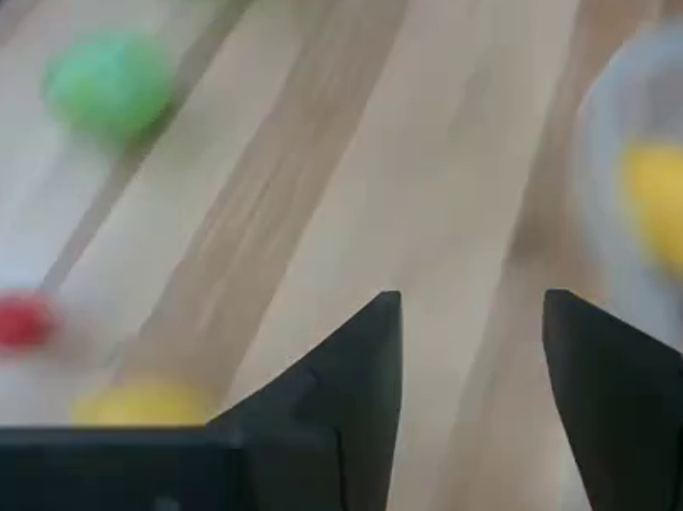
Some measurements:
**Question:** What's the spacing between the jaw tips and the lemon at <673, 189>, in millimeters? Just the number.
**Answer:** 124

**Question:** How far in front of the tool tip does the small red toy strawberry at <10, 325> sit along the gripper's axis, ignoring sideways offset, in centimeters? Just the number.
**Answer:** 8.1

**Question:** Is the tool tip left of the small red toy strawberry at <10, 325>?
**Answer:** No

